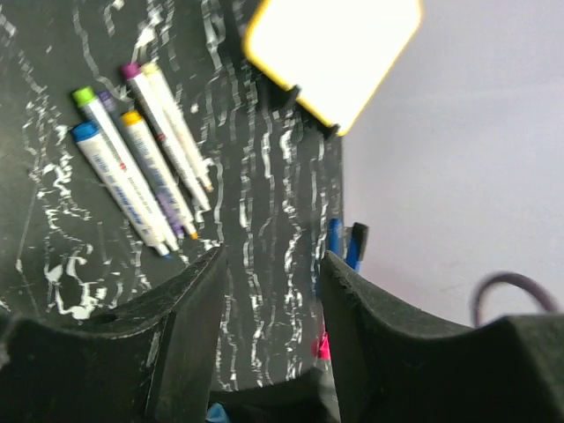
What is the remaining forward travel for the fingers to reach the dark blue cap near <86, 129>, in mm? 82 mm.
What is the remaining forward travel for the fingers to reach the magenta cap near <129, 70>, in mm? 134 mm.
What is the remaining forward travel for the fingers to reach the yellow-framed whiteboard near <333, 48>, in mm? 321 mm.
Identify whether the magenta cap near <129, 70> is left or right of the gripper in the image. Left.
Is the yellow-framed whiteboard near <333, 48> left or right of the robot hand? Right.
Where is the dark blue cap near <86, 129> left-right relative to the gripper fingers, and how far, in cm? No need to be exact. Left by 11 cm.
